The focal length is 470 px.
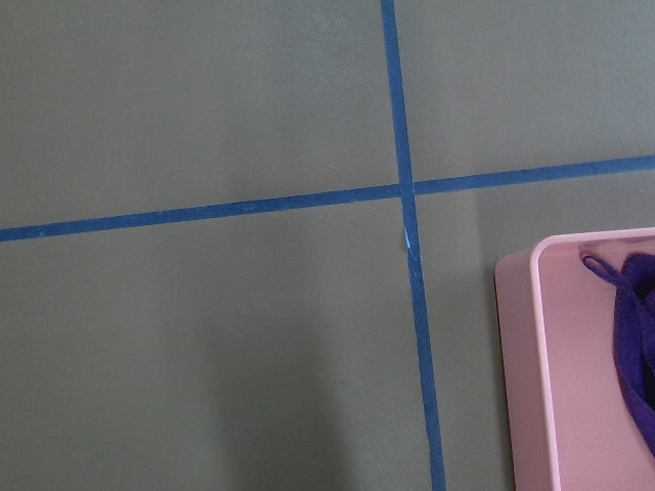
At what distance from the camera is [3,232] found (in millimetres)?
380

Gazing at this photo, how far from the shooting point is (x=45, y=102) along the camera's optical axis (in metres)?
0.382

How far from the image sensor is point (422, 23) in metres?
0.364

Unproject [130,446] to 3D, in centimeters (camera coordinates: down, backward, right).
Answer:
(15.7, -36.5, -15.3)

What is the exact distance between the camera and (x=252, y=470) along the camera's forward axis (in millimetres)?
358

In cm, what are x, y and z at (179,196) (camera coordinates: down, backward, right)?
(-3.7, -37.1, -11.7)

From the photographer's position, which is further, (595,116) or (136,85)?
(136,85)

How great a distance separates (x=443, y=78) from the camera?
14.24 inches

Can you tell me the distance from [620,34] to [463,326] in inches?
9.83

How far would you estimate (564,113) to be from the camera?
0.354 metres

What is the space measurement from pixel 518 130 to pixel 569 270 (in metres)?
0.111

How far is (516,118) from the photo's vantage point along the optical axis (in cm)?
35.7

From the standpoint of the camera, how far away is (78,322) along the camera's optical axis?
0.373 meters

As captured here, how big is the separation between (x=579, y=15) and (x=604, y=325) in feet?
0.764

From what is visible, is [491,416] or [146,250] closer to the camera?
[491,416]

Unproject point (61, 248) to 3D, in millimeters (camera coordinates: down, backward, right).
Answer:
(3, -376, -212)

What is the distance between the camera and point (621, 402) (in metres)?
0.341

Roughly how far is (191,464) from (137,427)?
5.1 cm

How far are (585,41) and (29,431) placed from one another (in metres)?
0.525

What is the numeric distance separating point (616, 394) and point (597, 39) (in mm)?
263
